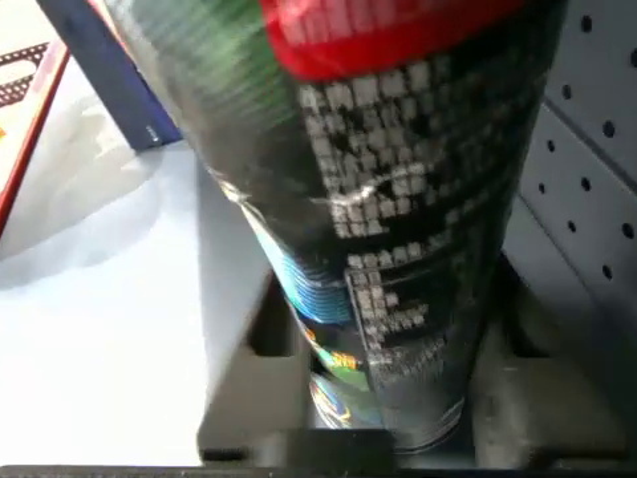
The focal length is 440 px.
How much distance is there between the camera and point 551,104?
0.570 feet

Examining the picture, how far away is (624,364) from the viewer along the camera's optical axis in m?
0.16

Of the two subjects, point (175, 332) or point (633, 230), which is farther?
point (175, 332)

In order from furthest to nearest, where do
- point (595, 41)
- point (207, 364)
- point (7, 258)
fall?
point (7, 258) > point (207, 364) > point (595, 41)

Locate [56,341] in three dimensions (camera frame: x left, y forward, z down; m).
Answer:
(0.120, 0.211, 0.048)

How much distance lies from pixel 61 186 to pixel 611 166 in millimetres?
300

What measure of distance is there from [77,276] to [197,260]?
0.209 feet

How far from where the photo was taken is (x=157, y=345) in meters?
0.20

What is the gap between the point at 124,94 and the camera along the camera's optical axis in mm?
270

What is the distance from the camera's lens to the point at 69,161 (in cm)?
30.3

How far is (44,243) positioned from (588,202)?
27.6cm

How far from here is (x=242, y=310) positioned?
7.93 inches

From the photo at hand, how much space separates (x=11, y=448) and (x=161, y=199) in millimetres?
134

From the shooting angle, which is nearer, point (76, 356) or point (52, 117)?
point (76, 356)

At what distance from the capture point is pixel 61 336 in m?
0.21

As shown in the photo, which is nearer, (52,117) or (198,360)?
(198,360)

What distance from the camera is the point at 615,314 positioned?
0.17 m

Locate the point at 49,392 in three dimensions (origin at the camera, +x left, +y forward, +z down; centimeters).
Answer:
(11.4, 19.6, 6.6)

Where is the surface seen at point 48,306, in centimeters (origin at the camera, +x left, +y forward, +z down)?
(13.2, 22.5, 3.3)

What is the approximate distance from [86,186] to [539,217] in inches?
10.34

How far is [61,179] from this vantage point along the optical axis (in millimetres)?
291

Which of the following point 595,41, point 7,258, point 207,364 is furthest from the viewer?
point 7,258

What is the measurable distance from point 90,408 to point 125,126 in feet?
0.57
